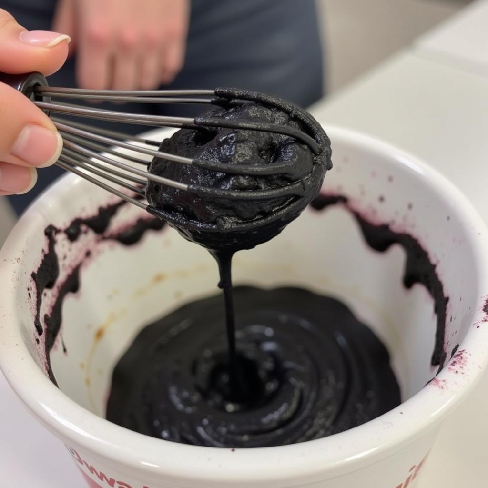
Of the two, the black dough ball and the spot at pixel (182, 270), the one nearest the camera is the black dough ball.
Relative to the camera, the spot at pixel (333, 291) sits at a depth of 337 millimeters.
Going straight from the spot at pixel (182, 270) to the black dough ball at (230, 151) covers 104 millimeters.
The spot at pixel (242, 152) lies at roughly 241 millimeters from the camera.
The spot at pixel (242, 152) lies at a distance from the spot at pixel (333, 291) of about 111 millimeters.
